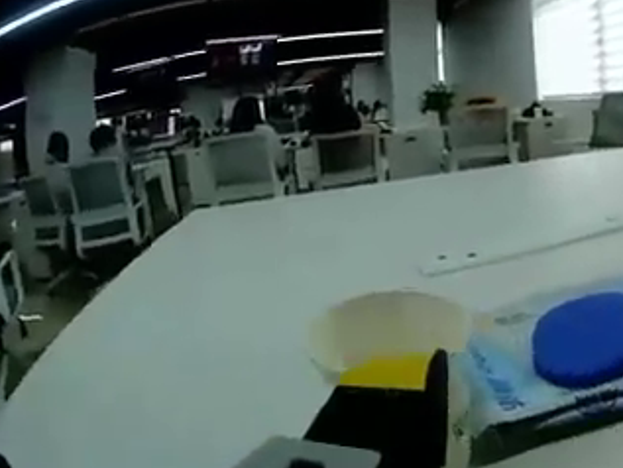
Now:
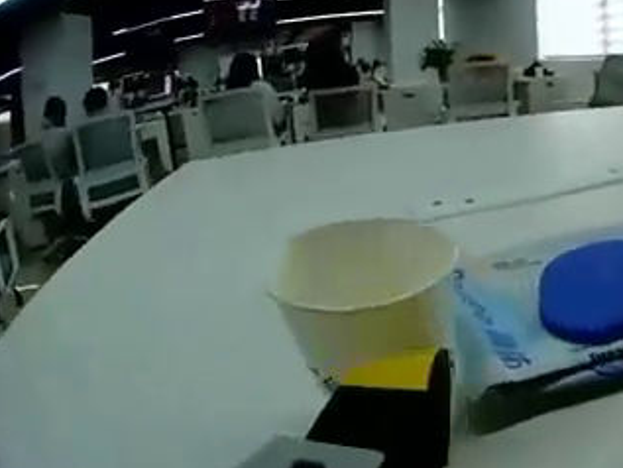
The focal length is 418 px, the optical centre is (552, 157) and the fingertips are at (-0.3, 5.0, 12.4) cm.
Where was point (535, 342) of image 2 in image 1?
[529, 387]
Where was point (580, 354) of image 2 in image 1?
[568, 397]
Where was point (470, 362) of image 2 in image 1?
[473, 407]
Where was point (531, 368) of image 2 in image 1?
[525, 410]
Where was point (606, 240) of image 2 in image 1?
[595, 293]
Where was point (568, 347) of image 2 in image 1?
[558, 390]
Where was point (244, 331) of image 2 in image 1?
[266, 379]
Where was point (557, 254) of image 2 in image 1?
[549, 308]
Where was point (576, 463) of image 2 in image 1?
out of view
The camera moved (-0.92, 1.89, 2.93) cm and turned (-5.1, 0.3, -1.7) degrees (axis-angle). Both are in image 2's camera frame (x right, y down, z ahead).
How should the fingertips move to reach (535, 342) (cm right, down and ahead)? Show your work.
Match in image 1: (529, 387)
Lens distortion: too large to triangulate
Estimated depth ~ 19.0 cm
Right of the camera ~ -0.8 cm
Down from the camera ~ 9.0 cm
From the fingertips = (right, down, depth) - fingertips = (-0.8, 9.0, 19.0) - (-0.3, 5.0, 12.4) = (-0.5, 4.0, 6.6) cm
Between the fingers? no
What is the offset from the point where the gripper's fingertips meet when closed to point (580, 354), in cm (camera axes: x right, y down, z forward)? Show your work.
Match in image 1: (568, 397)
Lens distortion: too large to triangulate
Estimated depth ~ 17.9 cm
Right of the camera ~ 1.3 cm
Down from the camera ~ 9.2 cm
From the fingertips = (right, down, depth) - fingertips = (1.3, 9.2, 17.9) - (-0.3, 5.0, 12.4) = (1.6, 4.2, 5.5) cm
Between the fingers? no
